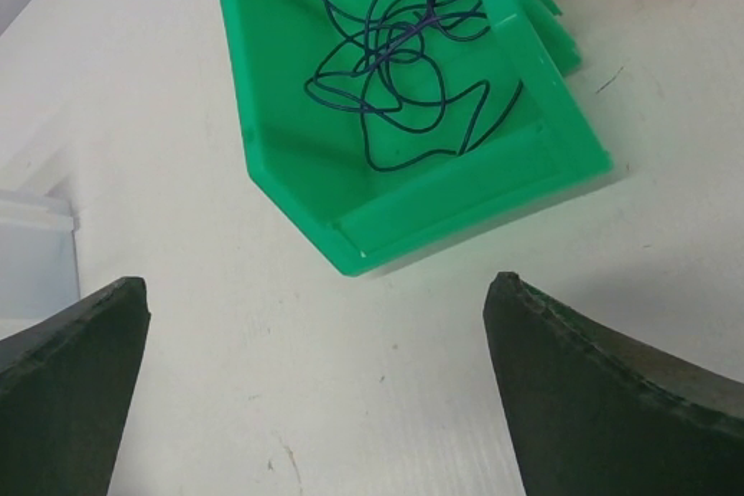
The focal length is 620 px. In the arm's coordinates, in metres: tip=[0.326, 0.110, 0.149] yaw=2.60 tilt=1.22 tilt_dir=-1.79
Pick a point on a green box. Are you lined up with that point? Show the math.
Green box: pixel (369, 214)
Spot straight below the gripper: (540, 312)
Gap right in the picture ≈ -0.048 m
Gap up in the picture ≈ 0.040 m
Picture right, in the arm's axes = (cos(yaw), sin(yaw)) = (cos(2.60), sin(2.60)) = (-0.857, 0.516)
Picture up, in the arm's axes = (-sin(yaw), cos(yaw)) = (-0.516, -0.857)
Move = gap right × picture right + gap up × picture up = -0.048 × (-0.857, 0.516) + 0.040 × (-0.516, -0.857) = (0.020, -0.059) m
Target = tip + move = (0.326, 0.110) + (0.020, -0.059) = (0.346, 0.051) m
Distance to move = √(0.020² + (-0.059)²) = 0.062 m
Lined up (within 0.02 m)? 0.062 ≥ 0.02, so no
